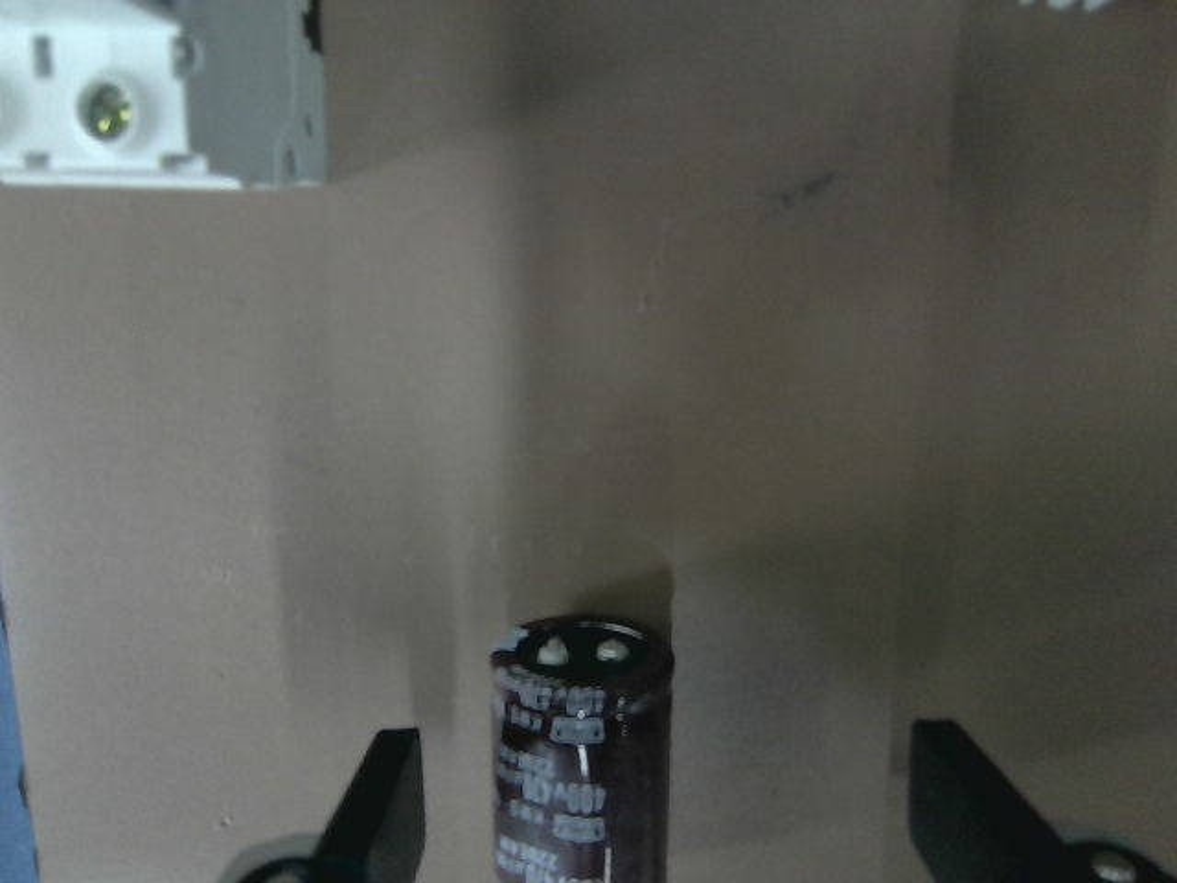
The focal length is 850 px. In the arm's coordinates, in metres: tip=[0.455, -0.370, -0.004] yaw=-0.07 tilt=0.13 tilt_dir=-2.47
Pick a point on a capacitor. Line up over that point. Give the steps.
Capacitor: at (580, 755)
Where the gripper would land: (659, 749)
Gap right in the image ≈ -0.011 m
Gap up in the image ≈ 0.017 m
Image right, in the arm's axes = (cos(yaw), sin(yaw)) = (cos(-0.07), sin(-0.07)) = (0.998, -0.070)
Image up, in the arm's axes = (-sin(yaw), cos(yaw)) = (0.070, 0.998)
Move = gap right × image right + gap up × image up = -0.011 × (0.998, -0.070) + 0.017 × (0.070, 0.998) = (-0.010, 0.018) m
New position = tip + move = (0.455, -0.370) + (-0.010, 0.018) = (0.445, -0.352) m
Distance to move = √((-0.010)² + 0.018²) = 0.021 m
Lined up before the move (within 0.02 m)? 0.021 ≥ 0.02, so no
